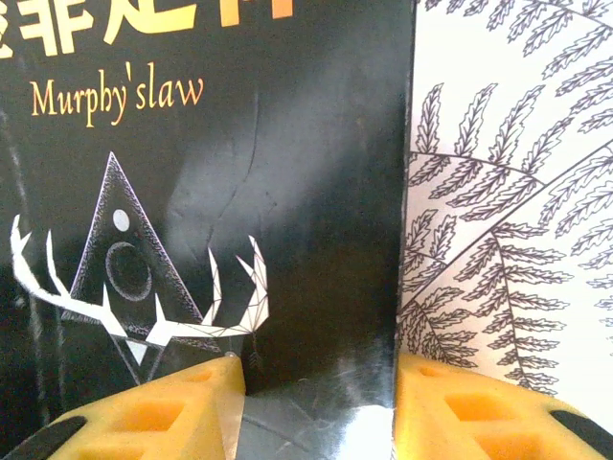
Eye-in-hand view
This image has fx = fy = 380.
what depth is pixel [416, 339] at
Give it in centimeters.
9 centimeters
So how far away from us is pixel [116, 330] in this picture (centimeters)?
11 centimeters
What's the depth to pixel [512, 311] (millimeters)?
80 millimeters
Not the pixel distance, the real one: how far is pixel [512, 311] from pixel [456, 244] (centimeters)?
2 centimeters
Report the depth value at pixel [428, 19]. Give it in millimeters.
74 millimeters
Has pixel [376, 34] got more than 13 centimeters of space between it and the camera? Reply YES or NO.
NO
